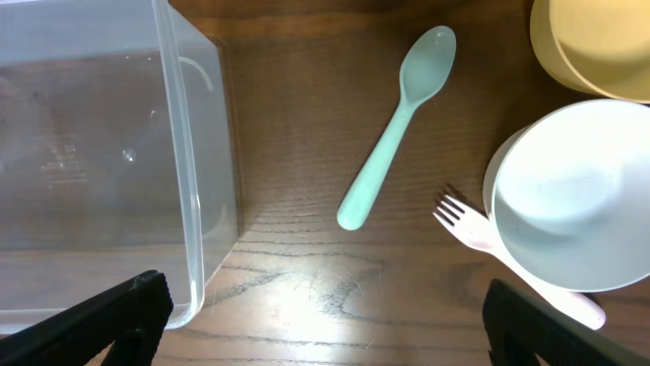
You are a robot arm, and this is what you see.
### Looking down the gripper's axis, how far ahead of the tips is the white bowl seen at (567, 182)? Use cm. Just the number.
15.0

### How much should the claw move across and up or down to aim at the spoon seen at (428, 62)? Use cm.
7.4 right, 5.1 up

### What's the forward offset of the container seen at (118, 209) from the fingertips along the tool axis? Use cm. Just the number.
16.9

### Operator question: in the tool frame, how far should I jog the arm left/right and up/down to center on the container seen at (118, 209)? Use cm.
17.4 left, 6.6 down

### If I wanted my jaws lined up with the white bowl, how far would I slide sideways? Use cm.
18.1 right

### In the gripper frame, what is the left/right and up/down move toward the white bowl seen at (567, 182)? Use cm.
18.1 right, 3.0 down

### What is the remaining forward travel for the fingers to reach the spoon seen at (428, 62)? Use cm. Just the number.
17.4

